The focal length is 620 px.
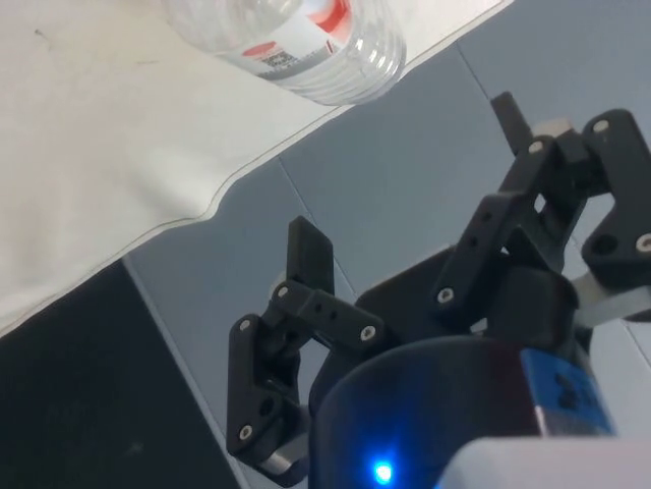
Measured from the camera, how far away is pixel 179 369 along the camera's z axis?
1.279 meters

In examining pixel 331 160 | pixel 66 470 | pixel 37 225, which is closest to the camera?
pixel 37 225

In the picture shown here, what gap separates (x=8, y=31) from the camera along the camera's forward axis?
0.258 metres

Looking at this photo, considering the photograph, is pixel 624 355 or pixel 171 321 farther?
pixel 171 321

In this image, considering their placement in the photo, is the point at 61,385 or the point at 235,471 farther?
the point at 235,471

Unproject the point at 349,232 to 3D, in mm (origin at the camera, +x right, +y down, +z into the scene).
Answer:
(42, -45, 1191)

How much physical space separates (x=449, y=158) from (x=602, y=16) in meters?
0.342

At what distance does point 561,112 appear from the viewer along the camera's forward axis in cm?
107.7

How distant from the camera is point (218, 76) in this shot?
15.58 inches

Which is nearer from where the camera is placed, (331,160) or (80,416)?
(80,416)

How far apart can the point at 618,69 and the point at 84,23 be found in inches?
39.27

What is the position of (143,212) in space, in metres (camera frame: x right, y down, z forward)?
(-0.166, -0.039, 0.561)

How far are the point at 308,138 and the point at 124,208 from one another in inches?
28.52

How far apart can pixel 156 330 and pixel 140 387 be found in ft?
0.509

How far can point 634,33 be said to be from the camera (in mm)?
1042

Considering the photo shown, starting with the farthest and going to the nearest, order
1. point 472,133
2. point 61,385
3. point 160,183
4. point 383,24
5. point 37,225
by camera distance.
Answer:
point 472,133, point 61,385, point 160,183, point 37,225, point 383,24

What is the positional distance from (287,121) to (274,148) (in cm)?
4.8

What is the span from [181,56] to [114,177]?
0.141m

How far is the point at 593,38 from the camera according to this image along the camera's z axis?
1061 millimetres

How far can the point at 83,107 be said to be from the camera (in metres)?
0.345

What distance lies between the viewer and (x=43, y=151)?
0.367 metres

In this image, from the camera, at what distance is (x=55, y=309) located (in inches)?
42.90

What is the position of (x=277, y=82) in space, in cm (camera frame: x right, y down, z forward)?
(-2.3, -8.0, 28.6)
